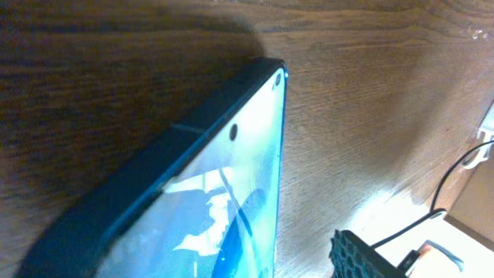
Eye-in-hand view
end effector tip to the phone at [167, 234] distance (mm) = 41
